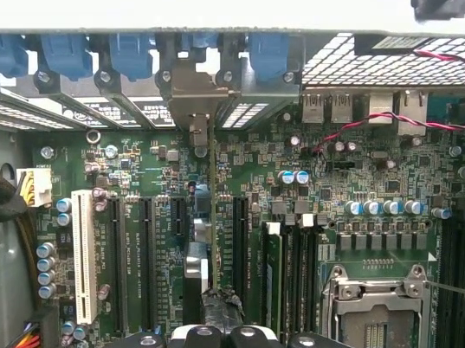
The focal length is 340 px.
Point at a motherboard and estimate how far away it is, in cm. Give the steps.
Position in the image: (319, 232)
Endpoints: (37, 228), (440, 244)
Span in the image = sqrt((440 - 37)^2 + (244 - 228)^2) = 403 px
Physical span: about 27.3 cm
Distance = focal length * physical span / span in the image = 340 * 27.3 / 403 = 23.0 cm
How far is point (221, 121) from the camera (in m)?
0.186
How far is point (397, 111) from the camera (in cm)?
19.6
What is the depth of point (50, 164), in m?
0.222
